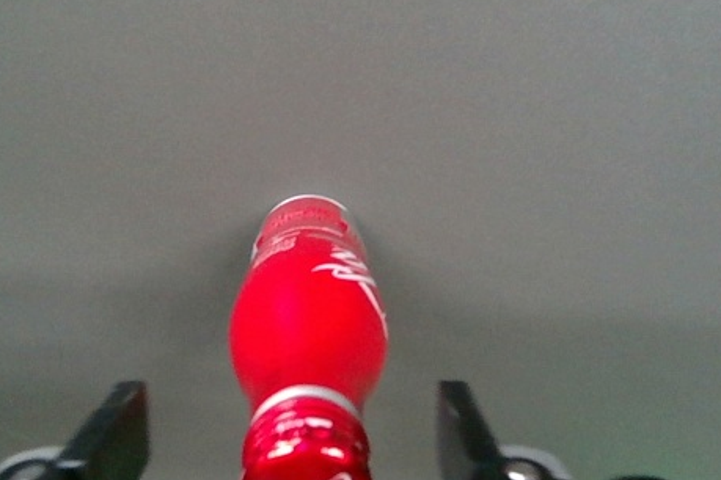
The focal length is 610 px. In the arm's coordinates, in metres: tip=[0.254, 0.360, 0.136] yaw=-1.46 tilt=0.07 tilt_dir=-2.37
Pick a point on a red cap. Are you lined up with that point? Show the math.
Red cap: at (307, 476)
Where the gripper would land: (285, 401)
Offset right in the picture ~ 0.006 m
Offset up in the picture ~ -0.001 m
Picture right, in the arm's axes = (cos(yaw), sin(yaw)) = (cos(-1.46), sin(-1.46)) = (0.111, -0.994)
Picture up, in the arm's axes = (-sin(yaw), cos(yaw)) = (0.994, 0.111)
Move = offset right * picture right + offset up * picture up = 0.006 * (0.111, -0.994) + (-0.001) * (0.994, 0.111) = (0.000, -0.006) m
New position = tip + move = (0.254, 0.360) + (0.000, -0.006) = (0.254, 0.354) m
Distance to move = sqrt(0.000**2 + (-0.006)**2) = 0.006 m
Lined up (within 0.02 m)? 0.006 < 0.02, so yes
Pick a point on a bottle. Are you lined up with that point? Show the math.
Bottle: at (307, 333)
Where the gripper would land: (285, 401)
Offset right in the picture ~ 0.007 m
Offset up in the picture ~ 0.016 m
Picture right, in the arm's axes = (cos(yaw), sin(yaw)) = (cos(-1.46), sin(-1.46)) = (0.111, -0.994)
Picture up, in the arm's axes = (-sin(yaw), cos(yaw)) = (0.994, 0.111)
Move = offset right * picture right + offset up * picture up = 0.007 * (0.111, -0.994) + 0.016 * (0.994, 0.111) = (0.017, -0.005) m
New position = tip + move = (0.254, 0.360) + (0.017, -0.005) = (0.271, 0.355) m
Distance to move = sqrt(0.017**2 + (-0.005)**2) = 0.018 m
Lined up (within 0.02 m)? 0.018 < 0.02, so yes
